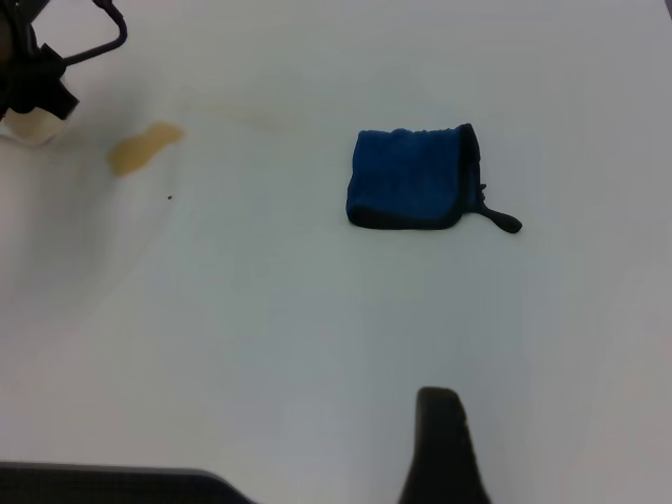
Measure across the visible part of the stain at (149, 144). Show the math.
Physical span: about 7.6 cm
Opposite edges: (110, 165), (180, 129)
Apparent span = sqrt((180 - 110)^2 + (165 - 129)^2) = 79 px
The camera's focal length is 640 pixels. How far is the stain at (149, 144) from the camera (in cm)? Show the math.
Distance from the camera = focal length * physical span / apparent span = 640 * 7.6 / 79 = 61.6 cm
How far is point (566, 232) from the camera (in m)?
0.56
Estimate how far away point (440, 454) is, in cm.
9.9
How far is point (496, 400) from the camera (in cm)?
48.2
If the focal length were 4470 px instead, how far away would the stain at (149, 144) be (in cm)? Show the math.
Distance from the camera = focal length * physical span / apparent span = 4470 * 7.6 / 79 = 430.0 cm
